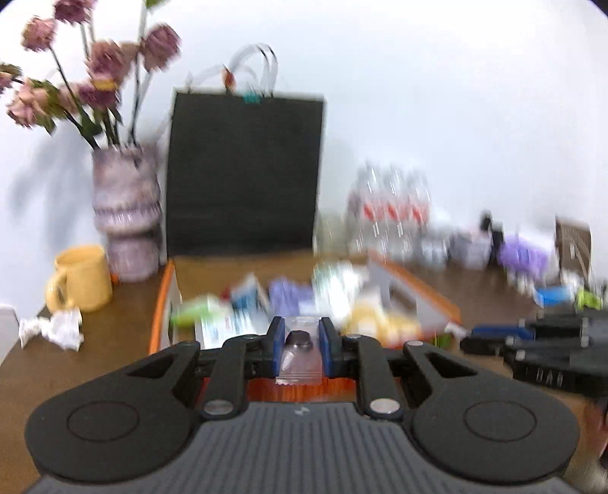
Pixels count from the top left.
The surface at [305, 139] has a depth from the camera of 0.435m.
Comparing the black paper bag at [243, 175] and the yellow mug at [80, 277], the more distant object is the black paper bag.
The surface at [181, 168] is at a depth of 0.406m.
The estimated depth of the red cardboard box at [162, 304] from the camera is 0.270m.
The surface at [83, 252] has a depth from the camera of 0.378m.
